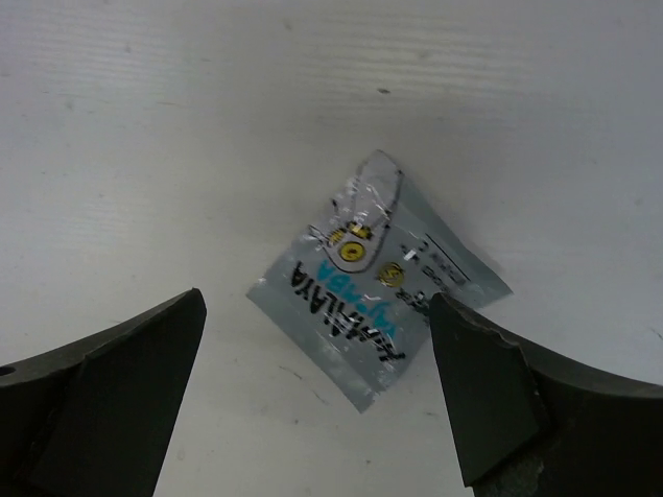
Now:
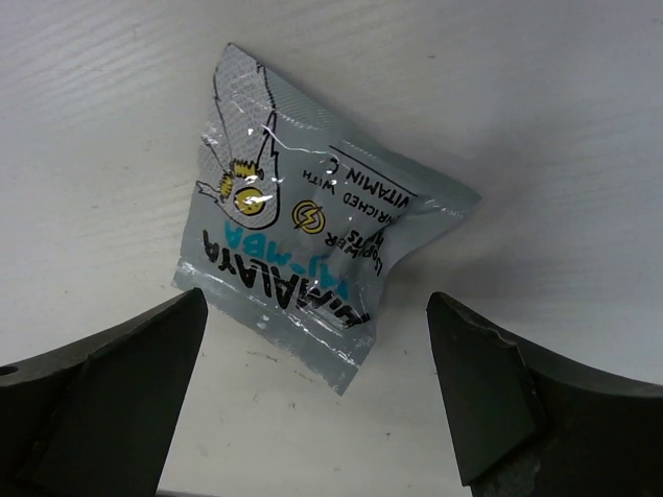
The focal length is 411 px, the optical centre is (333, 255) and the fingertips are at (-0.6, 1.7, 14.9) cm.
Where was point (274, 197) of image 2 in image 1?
[372, 254]
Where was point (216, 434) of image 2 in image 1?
[204, 439]
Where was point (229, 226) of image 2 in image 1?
[325, 263]
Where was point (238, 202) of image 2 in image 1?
[342, 249]
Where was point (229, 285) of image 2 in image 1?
[294, 307]
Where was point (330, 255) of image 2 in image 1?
[393, 304]
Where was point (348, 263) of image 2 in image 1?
[404, 313]
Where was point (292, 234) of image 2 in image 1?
[371, 282]
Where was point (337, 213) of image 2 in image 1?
[414, 277]
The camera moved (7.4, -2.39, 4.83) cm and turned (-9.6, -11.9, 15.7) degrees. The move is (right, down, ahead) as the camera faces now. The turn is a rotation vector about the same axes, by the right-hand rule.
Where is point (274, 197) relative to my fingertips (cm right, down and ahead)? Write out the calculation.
Match in image 1: (372, 254)
Lens distortion: small
With the camera's turn undone = (372, 254) rotated by (9.6, 11.9, -15.7) degrees = (450, 160)
Disparity in x = 450 − 274 = 176 px
Pixels from centre = 450 − 333 = 117 px
Depth = (focal length × move right − pixels from centre × move ahead) / disparity = (411 × 7.4 − 117 × 4.83) / 176 = (3041.4 − 565.11) / 176 = 2476.29 / 176 = 14.1 cm
Right of the camera = (x − centre x) × depth / focal length = (274 − 333) × 14.1 / 411 = -2.0 cm
Down from the camera = (y − centre y) × depth / focal length = (197 − 255) × 14.1 / 411 = -2.0 cm
From the fingertips = (right, down, depth) − fingertips = (-2.0, -2.0, 14.1) − (-0.6, 1.7, 14.9) = (-1.4, -3.7, -0.8) cm
Would the fingertips close on that exact spot? no
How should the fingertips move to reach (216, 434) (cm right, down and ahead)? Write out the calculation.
Match in image 1: (204, 439)
Lens distortion: small
With the camera's turn undone = (204, 439) rotated by (9.6, 11.9, -15.7) degrees = (337, 372)
Disparity in x = 337 − 216 = 121 px
Pixels from centre = 337 − 333 = 4 px
Depth = (focal length × move right − pixels from centre × move ahead) / disparity = (411 × 7.4 − 4 × 4.83) / 121 = (3041.4 − 19.32) / 121 = 3022.08 / 121 = 25.0 cm
Right of the camera = (x − centre x) × depth / focal length = (216 − 333) × 25.0 / 411 = -7.1 cm
Down from the camera = (y − centre y) × depth / focal length = (434 − 255) × 25.0 / 411 = 10.9 cm
From the fingertips = (right, down, depth) − fingertips = (-7.1, 10.9, 25.0) − (-0.6, 1.7, 14.9) = (-6.5, 9.2, 10.1) cm
Would the fingertips close on that exact spot? no
